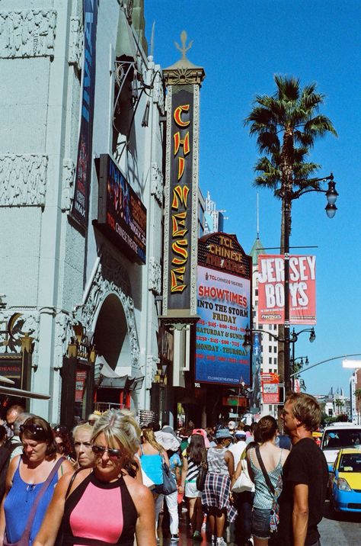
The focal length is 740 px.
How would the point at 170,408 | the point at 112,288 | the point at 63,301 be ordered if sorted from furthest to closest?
the point at 170,408
the point at 112,288
the point at 63,301

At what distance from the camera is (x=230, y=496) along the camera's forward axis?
1184cm

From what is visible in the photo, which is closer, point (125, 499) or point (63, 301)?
point (125, 499)

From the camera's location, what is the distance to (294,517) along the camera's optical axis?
5.10 meters

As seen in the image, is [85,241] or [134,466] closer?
[134,466]

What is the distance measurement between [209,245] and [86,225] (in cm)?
2517

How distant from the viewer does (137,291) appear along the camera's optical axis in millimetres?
27188

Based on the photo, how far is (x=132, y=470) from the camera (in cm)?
467

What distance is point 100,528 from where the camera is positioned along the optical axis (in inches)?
148

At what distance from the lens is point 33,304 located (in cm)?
1697

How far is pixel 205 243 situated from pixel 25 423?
38734mm

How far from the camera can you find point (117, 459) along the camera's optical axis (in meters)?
3.97

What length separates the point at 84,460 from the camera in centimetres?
628

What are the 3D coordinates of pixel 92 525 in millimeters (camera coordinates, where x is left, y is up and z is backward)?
(448, -1286, -3762)

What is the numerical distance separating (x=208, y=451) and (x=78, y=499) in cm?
871

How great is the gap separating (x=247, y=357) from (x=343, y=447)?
80.3ft

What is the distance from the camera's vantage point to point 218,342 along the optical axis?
44.0 m

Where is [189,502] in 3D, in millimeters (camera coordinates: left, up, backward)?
(-167, -4367, -14047)

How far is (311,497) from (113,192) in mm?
17176

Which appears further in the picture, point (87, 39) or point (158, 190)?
point (158, 190)

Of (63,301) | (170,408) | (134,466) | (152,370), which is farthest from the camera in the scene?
(170,408)

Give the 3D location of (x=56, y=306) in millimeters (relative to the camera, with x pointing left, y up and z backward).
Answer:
(2869, -768, -17125)

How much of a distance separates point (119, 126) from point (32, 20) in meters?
8.00
